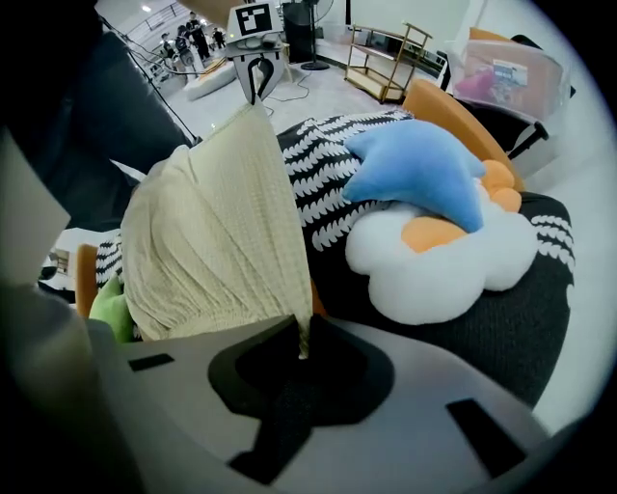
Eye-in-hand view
Question: Let me know the depth of the point at (432,198). Measure in centimetres.
Answer: 20.3 cm

Question: I'd like the distance from the camera to the point at (413,131). Measure in centimetres.
Answer: 18.7 cm

Question: I'd like the distance from the camera to the point at (372,182). Measure in centimetres.
Answer: 23.1 cm

Question: Which sits in front relative to the camera, the point at (316,241) or the point at (433,287)?
Answer: the point at (433,287)

Question: distance camera the point at (428,274)
Measure in centimetres.
Answer: 14.8 cm

